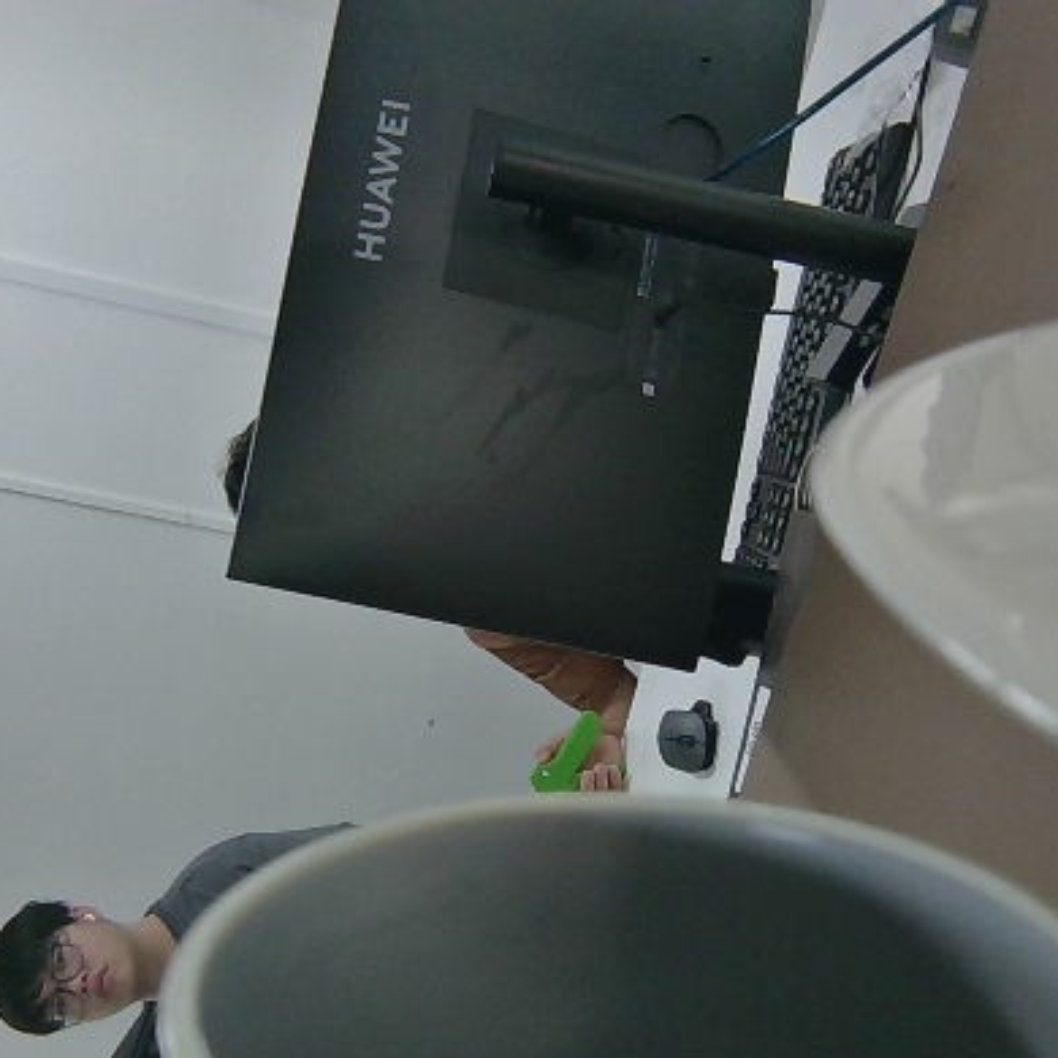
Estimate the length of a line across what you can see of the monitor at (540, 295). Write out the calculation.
Physical span ~ 31.1 cm
Opposite edges: (294, 247), (757, 337)
Span in the image = sqrt((757 - 294)**2 + (337 - 247)**2) = 472 px
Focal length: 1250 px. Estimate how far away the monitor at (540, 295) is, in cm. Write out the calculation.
Depth = focal length * physical span / span in the image = 1250 * 31.1 / 472 = 82.4 cm
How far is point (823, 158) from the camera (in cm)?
115.9
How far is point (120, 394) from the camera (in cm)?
255.1
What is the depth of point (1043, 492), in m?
0.12
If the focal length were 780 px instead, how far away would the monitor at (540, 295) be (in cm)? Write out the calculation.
Depth = focal length * physical span / span in the image = 780 * 31.1 / 472 = 51.4 cm
